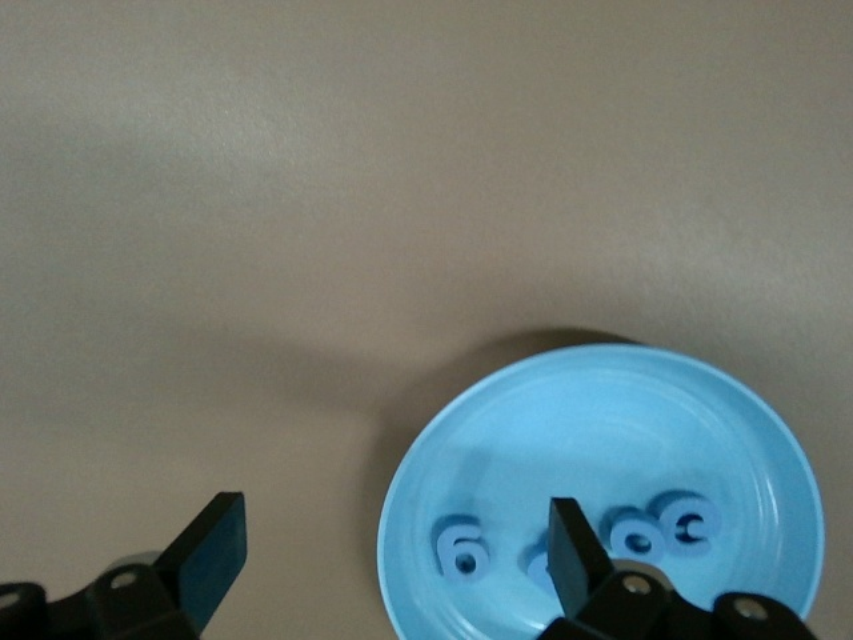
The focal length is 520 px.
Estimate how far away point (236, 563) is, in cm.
14.4
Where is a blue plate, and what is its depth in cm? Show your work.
Location: (617, 427)
Opposite edges: (384, 507), (810, 470)
Size in the image = √((810 - 384)² + (507 - 470)²) = 428 px
Real size ≈ 18.4 cm
Depth = focal length · real size / size in the image = 520 · 18.4 / 428 = 22.4 cm
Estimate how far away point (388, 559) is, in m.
0.219
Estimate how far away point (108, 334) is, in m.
0.245
